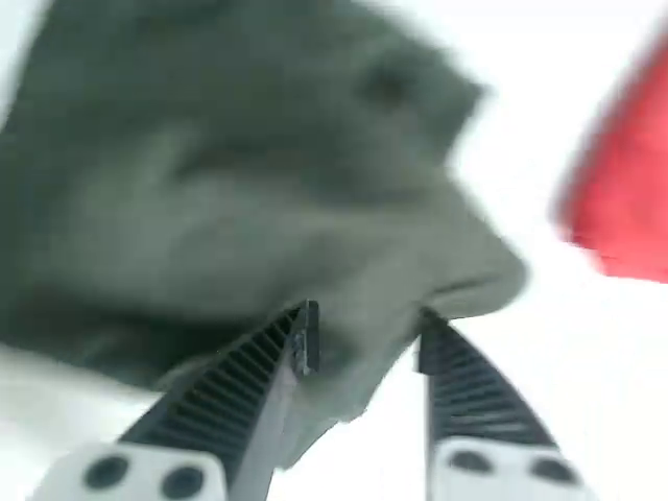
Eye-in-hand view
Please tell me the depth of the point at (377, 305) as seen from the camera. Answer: Approximately 187 millimeters
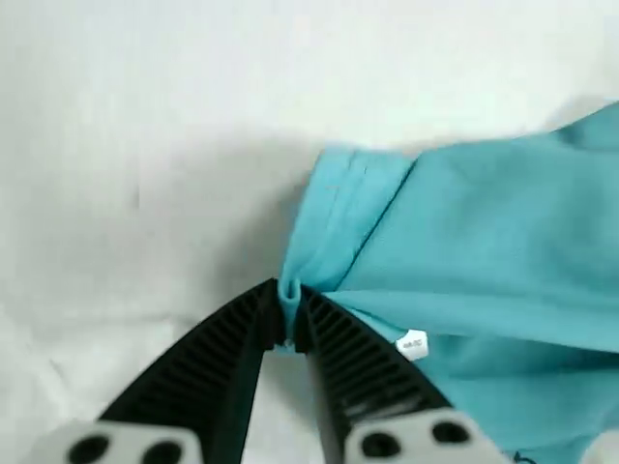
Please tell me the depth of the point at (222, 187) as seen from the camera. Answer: Approximately 225 millimeters
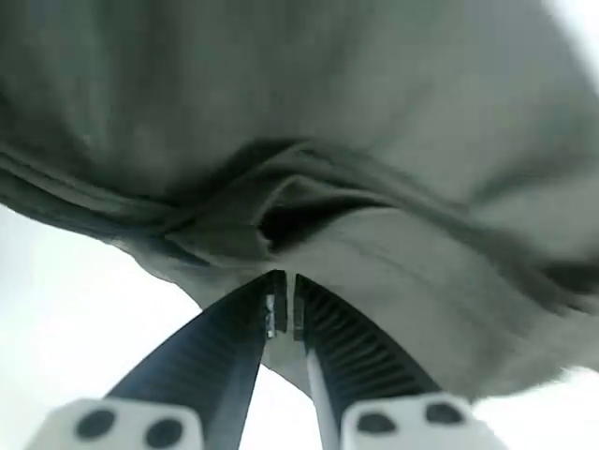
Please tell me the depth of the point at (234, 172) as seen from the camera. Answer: Approximately 134 millimeters
